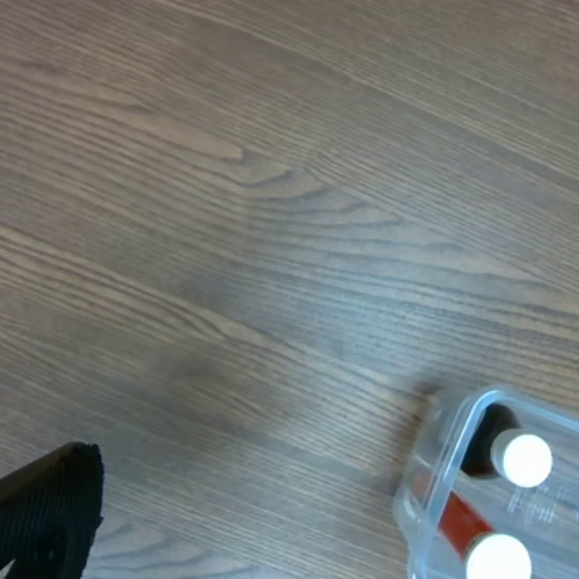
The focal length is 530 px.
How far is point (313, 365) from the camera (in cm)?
40.3
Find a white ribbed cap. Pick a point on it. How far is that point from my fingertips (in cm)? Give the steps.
Where the fingertips would meet: pixel (338, 474), depth ≈ 9.5 cm
White ribbed cap: pixel (524, 462), depth ≈ 30.2 cm
Ahead = object depth - fingertip depth = 30.2 - 9.5 = 20.7 cm
Right of the fingertips ≈ 10.4 cm
Down from the fingertips ≈ 6.7 cm
Total distance = √(ahead² + right² + down²) = √(20.7² + 10.4² + 6.7²) = 24.1 cm
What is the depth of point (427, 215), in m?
0.424
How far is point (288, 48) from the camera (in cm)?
41.6
